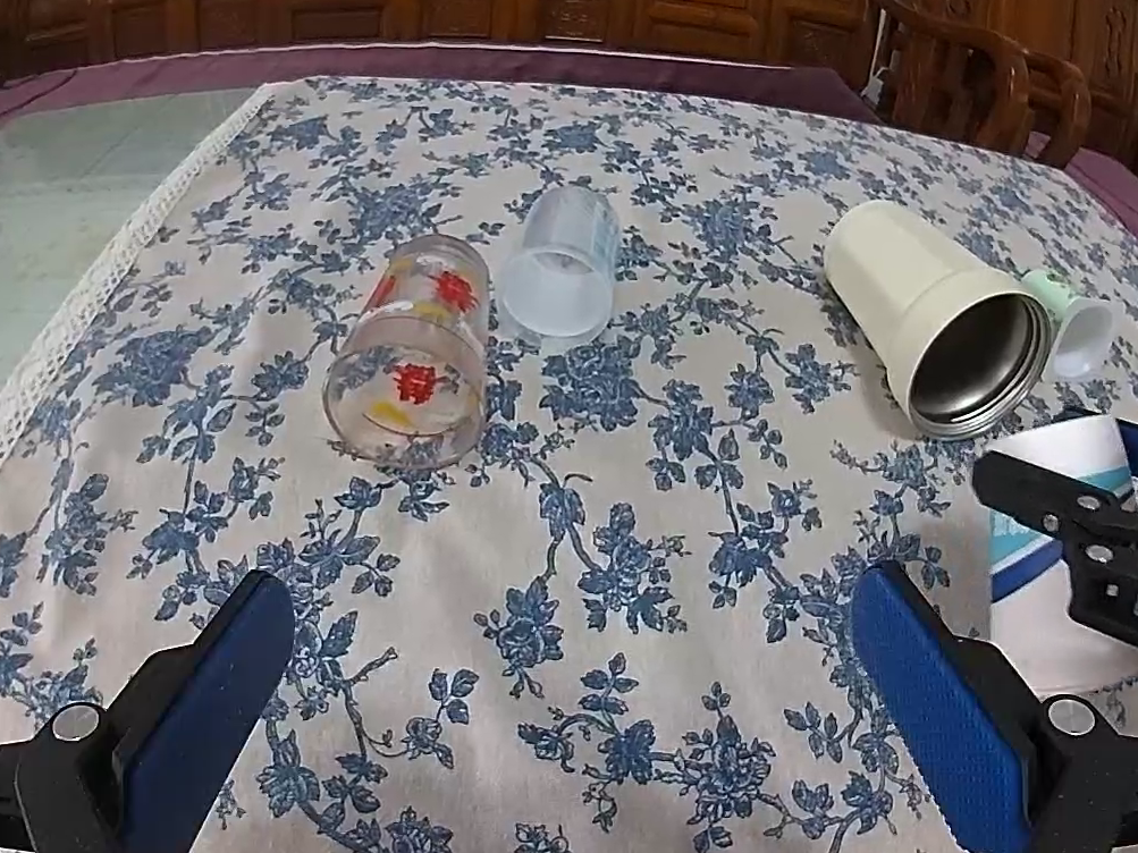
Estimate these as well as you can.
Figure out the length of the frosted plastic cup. Looks like 0.087 m.
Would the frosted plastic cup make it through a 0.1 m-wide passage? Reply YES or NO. YES
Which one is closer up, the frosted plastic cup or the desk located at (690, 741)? The desk is closest.
